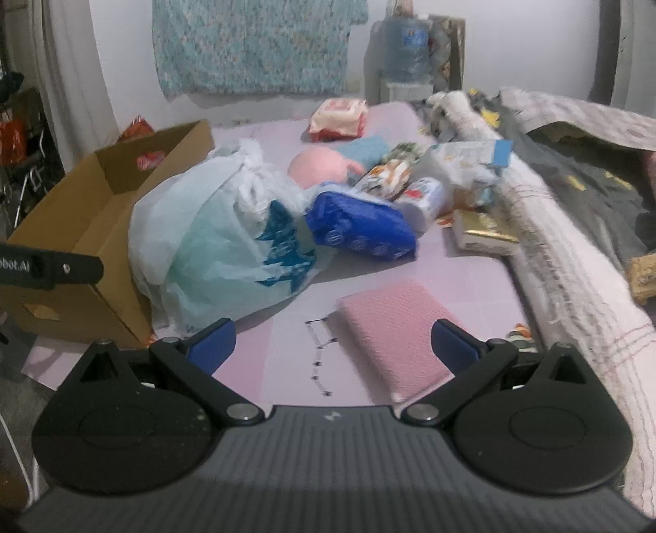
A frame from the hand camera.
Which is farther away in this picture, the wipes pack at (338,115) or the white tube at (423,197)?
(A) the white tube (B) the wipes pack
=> B
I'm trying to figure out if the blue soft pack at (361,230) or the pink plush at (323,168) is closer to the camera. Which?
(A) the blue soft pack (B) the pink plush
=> A
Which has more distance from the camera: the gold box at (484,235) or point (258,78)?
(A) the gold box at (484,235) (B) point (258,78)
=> B
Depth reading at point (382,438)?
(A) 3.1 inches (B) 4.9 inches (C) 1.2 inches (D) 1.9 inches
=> D
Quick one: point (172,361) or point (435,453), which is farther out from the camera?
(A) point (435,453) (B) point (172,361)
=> B
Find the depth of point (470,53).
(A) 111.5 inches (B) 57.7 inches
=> B
